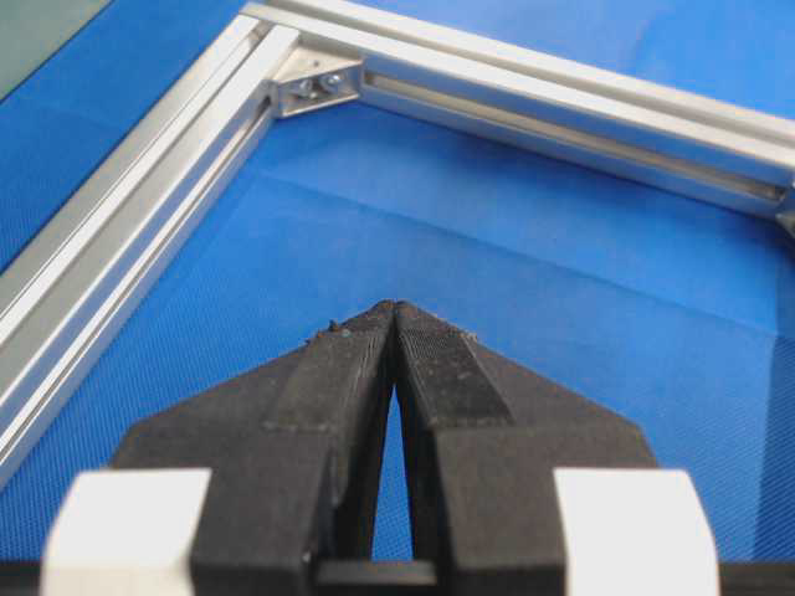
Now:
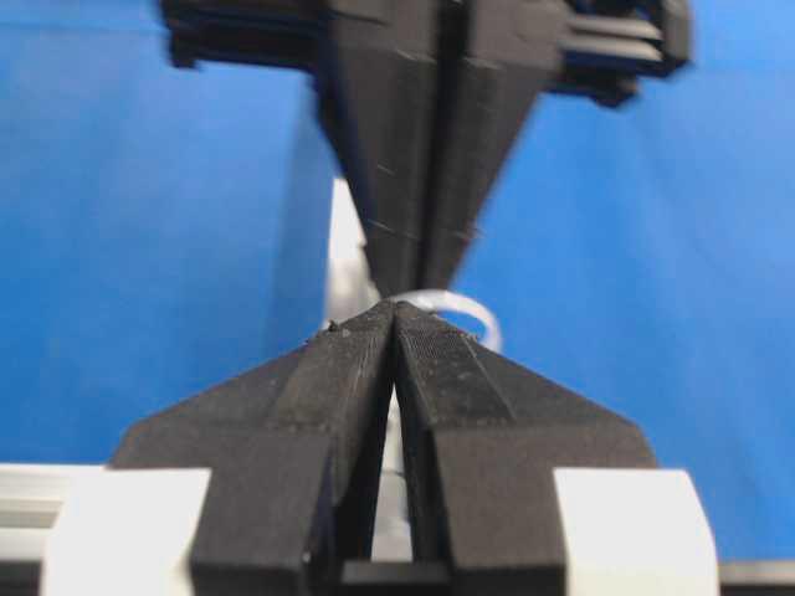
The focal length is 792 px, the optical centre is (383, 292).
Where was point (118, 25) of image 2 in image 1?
[537, 225]
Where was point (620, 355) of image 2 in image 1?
out of view
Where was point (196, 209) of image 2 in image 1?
hidden
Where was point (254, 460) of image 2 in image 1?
on the gripper
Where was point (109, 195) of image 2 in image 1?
hidden
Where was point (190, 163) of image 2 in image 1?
hidden
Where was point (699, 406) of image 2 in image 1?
out of view
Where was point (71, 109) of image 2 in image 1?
hidden
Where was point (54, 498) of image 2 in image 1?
out of view
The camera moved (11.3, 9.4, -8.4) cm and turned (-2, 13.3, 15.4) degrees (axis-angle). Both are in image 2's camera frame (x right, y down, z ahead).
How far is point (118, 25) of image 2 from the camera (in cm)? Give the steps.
Same point in image 1: (537, 225)
Lens distortion: small
Corrected for the turn = (537, 225) rotated by (2, -13.3, -15.4) degrees = (327, 185)
Shift in x = 327 − 118 = 209 px
Pixels from centre = 327 − 383 = -56 px
Depth = (focal length × move right − pixels from centre × move ahead) ÷ shift = (792 × 11.3 − (-56) × (-8.4)) ÷ 209 = (8949.6 − 470.4) ÷ 209 = 8479.2 ÷ 209 = 40.6 cm
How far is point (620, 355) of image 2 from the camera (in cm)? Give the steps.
Same point in image 1: out of view, so can't triangulate
Estimated depth ≈ 29.9 cm
